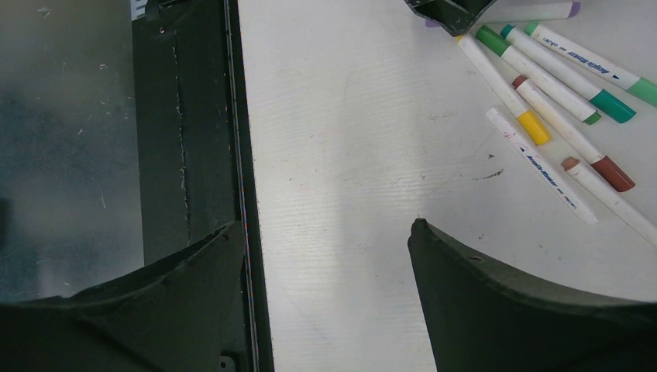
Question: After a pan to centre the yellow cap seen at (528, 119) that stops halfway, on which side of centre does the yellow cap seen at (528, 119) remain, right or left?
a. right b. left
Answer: a.

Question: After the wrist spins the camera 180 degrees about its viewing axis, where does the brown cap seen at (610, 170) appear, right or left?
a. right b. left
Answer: b.

